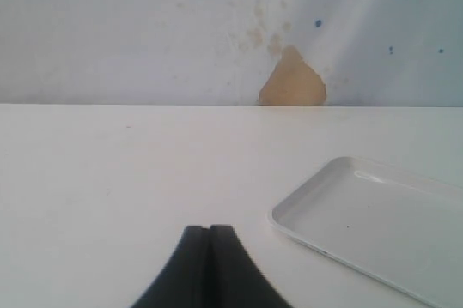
Could you estimate how far the white tray at [402, 227] is from the camera? Reply in plain English. -> About 42.1 centimeters.
sideways move needed to align with the white tray at [402, 227]? Reply in plain English. -> 19.7 centimeters right, more or less.
